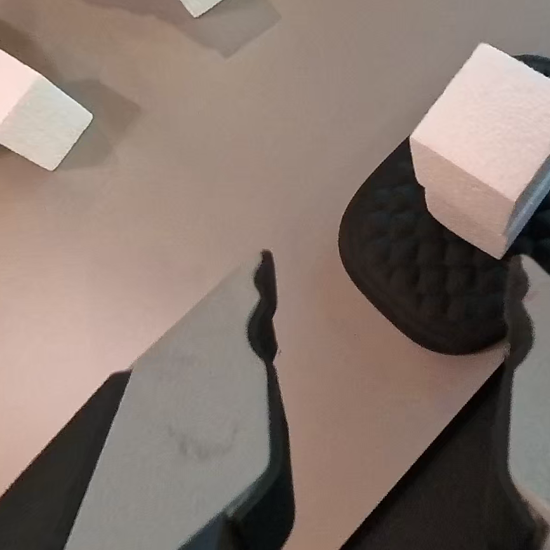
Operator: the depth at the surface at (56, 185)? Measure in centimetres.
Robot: 40.1 cm
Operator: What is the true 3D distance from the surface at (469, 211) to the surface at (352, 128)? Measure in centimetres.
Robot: 13.6 cm
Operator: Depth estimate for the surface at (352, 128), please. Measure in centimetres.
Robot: 33.7 cm
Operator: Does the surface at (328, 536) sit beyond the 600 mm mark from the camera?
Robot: Nope
